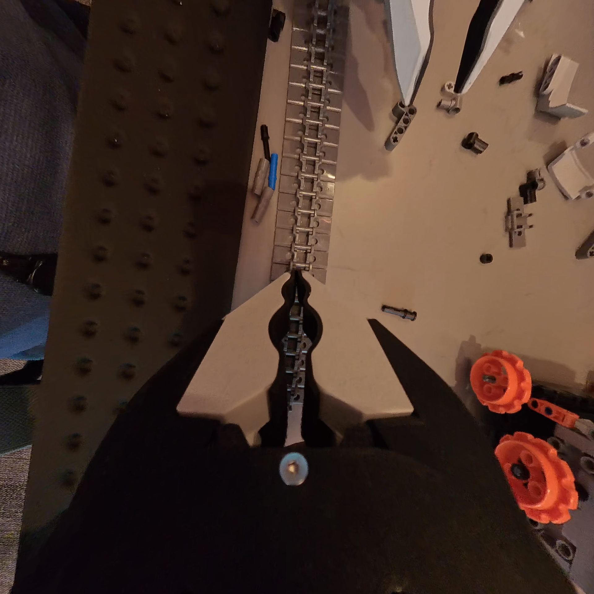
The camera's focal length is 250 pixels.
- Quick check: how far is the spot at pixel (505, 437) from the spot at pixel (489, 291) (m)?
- 0.101 meters
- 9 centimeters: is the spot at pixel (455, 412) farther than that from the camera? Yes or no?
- No
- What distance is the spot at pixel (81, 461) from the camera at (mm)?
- 142 millimeters
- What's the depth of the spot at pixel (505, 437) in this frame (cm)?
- 15.3 centimeters
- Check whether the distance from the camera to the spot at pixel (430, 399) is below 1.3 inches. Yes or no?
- No
